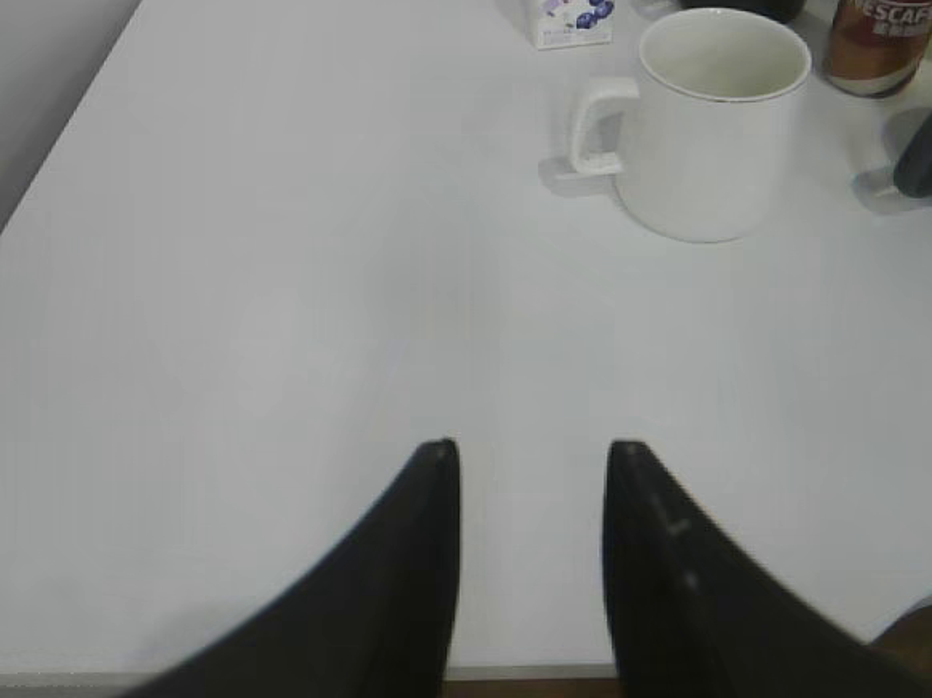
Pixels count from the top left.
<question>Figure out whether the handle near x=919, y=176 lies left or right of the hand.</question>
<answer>right</answer>
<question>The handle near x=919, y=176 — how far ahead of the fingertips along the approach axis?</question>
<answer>28.9 centimeters</answer>
